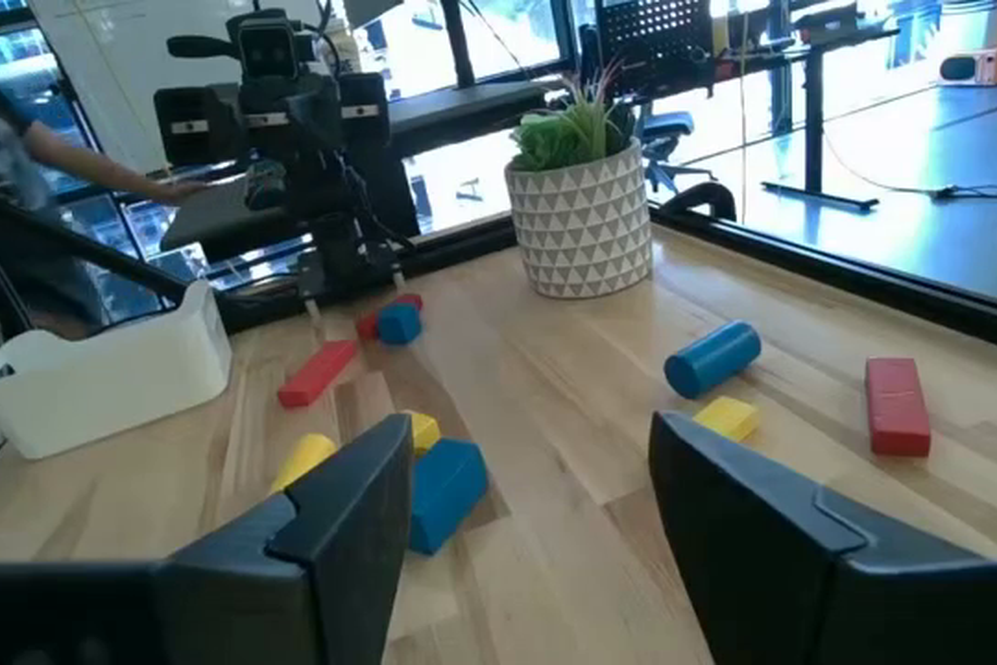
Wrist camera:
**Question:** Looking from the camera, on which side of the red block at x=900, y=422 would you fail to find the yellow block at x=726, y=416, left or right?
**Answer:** right

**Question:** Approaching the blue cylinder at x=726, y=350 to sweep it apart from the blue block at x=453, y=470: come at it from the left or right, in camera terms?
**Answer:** left

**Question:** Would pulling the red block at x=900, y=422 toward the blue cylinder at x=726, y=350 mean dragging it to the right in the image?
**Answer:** no

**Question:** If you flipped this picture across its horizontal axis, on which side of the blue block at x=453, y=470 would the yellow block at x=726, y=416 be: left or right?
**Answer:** right

